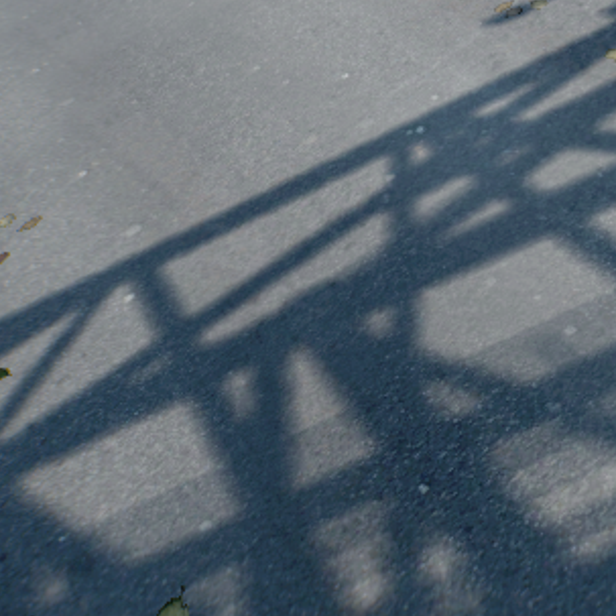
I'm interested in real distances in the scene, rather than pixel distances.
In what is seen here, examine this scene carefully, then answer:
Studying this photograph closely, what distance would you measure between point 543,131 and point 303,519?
8.81ft

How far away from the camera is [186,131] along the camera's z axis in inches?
218

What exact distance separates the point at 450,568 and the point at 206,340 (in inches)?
75.9

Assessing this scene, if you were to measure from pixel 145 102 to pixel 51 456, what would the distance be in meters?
3.53

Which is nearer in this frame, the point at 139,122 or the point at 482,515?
the point at 482,515

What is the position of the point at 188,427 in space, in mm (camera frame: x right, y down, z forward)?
(-575, 593, 3578)

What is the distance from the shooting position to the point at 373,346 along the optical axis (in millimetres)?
3403

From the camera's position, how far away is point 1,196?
5967 millimetres

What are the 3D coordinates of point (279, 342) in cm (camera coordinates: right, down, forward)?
(-13, 17, 368)

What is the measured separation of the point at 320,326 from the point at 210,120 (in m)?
2.65

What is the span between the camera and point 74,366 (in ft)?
13.9

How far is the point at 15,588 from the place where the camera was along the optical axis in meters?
3.41

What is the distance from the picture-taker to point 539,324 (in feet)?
10.1

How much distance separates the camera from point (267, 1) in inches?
263

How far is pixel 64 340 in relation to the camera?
4421mm

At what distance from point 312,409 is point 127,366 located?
1.28 meters

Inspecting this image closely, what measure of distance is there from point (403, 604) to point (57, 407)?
2353mm

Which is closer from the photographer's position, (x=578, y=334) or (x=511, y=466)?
(x=511, y=466)

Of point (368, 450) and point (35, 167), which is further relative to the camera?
point (35, 167)

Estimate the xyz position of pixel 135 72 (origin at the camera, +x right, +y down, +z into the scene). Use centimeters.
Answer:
(-166, -237, 667)

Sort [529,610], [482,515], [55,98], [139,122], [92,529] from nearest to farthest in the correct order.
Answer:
[529,610], [482,515], [92,529], [139,122], [55,98]

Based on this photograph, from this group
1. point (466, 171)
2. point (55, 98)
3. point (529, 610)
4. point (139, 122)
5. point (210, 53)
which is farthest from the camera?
point (55, 98)

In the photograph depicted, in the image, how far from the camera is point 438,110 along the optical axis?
4.44 metres
